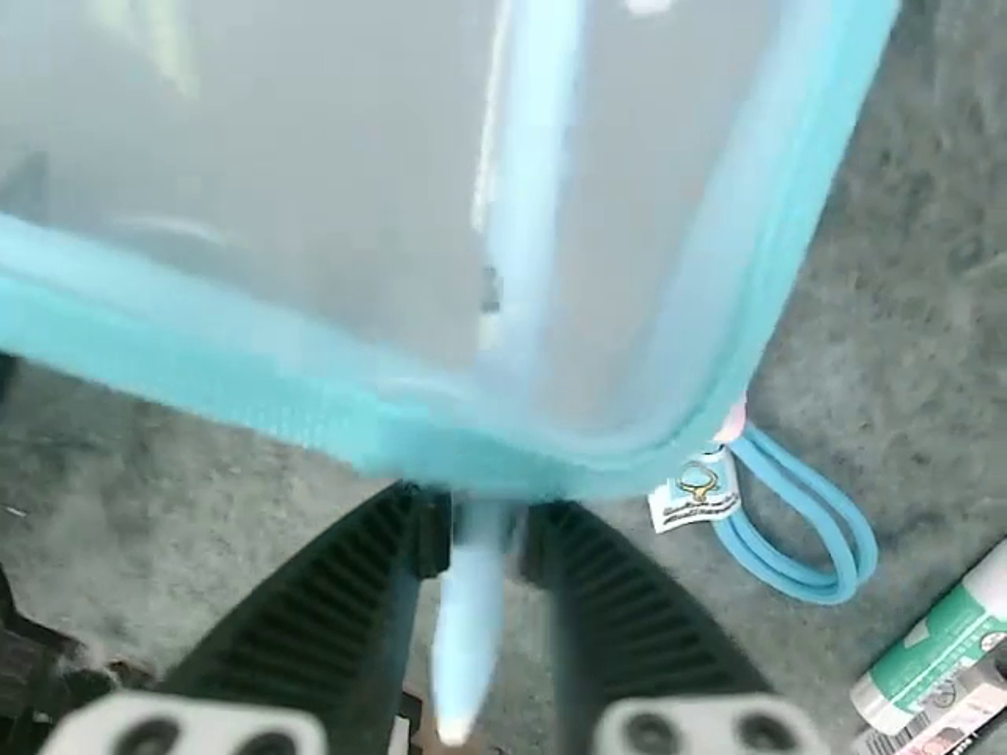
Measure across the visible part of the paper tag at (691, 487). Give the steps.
Physical size: about 2.8 cm
Opposite edges: (648, 498), (735, 477)
Apparent size = sqrt((735 - 648)^2 + (498 - 477)^2) = 89 px
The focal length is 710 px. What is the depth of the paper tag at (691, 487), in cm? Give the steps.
Distance from the camera = focal length * physical size / apparent size = 710 * 2.8 / 89 = 22.3 cm
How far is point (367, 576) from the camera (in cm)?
10.0
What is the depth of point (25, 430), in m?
0.222
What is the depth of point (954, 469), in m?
0.223
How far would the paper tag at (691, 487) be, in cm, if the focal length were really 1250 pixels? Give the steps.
Distance from the camera = focal length * physical size / apparent size = 1250 * 2.8 / 89 = 39.3 cm
